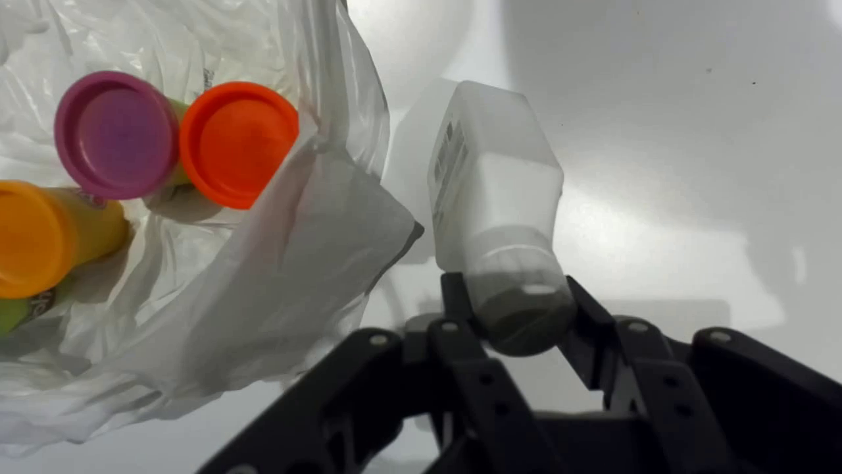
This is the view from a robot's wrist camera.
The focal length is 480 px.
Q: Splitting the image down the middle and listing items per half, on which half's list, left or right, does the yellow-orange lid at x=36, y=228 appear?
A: left
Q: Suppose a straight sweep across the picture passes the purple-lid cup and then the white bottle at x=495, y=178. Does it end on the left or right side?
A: right
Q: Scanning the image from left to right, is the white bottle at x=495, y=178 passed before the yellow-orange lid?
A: no
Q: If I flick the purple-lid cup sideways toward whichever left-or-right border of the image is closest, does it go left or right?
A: left
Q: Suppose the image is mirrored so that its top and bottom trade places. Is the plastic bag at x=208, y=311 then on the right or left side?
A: left
